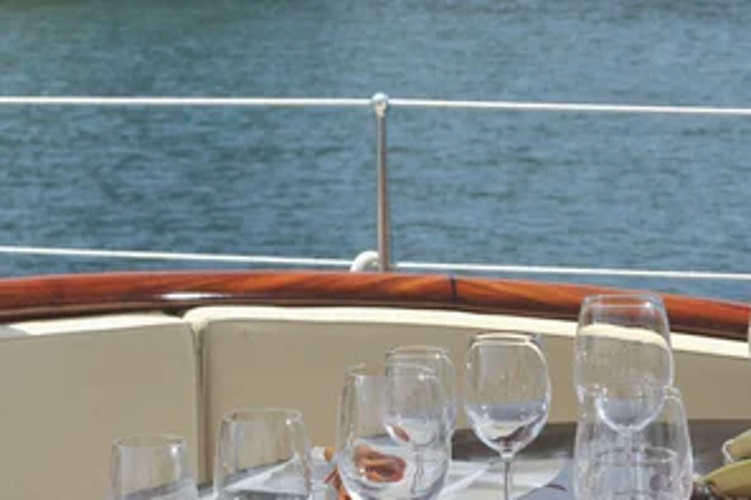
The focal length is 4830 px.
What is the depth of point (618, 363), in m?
3.57
